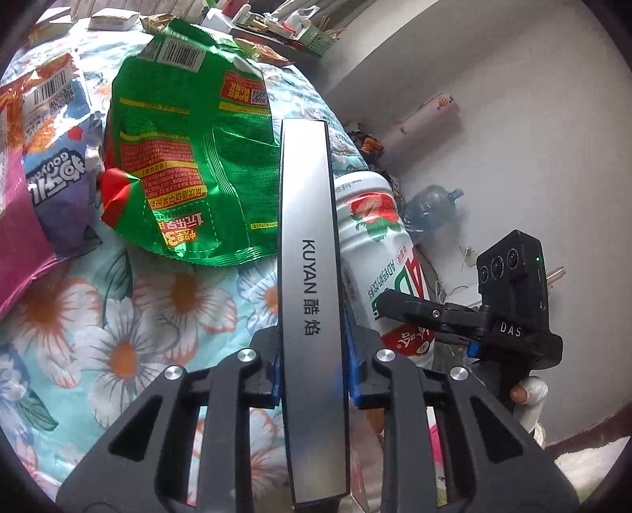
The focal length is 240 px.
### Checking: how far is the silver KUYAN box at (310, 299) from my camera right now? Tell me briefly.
It's about 10 centimetres away.

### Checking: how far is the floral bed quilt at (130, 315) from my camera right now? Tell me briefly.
It's about 9 centimetres away.

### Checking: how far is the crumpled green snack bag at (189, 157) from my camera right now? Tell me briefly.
It's about 15 centimetres away.

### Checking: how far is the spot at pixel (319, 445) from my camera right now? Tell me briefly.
It's about 8 centimetres away.

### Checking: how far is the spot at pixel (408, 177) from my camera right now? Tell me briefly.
It's about 160 centimetres away.

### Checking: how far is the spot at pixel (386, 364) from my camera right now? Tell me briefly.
It's about 7 centimetres away.

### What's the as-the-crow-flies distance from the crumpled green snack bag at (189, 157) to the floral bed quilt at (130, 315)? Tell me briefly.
That's roughly 11 centimetres.

